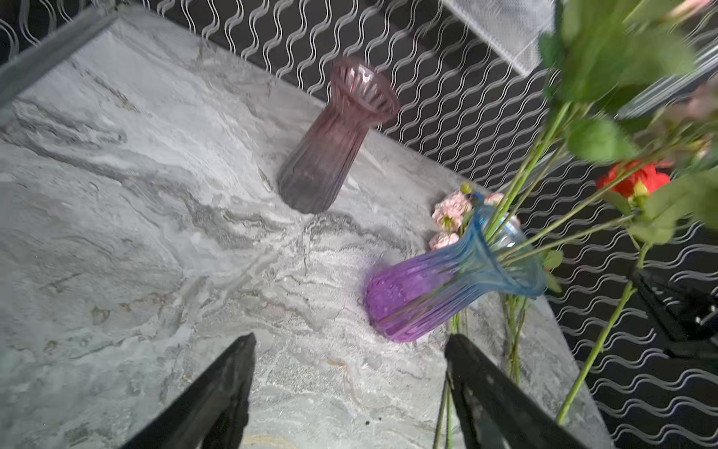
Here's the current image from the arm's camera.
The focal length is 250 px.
Input: Please say distance from gripper finger tip until the dark vase located at 362,105.
Output: Around 9.6 inches, I'd say.
Input: How far to go forward till I'm level with the blue-to-purple vase located at 417,293?
Output: Something like 7.0 inches.
Input: gripper has to go left to reach the blue-to-purple vase located at 417,293? (yes/no)
Output: No
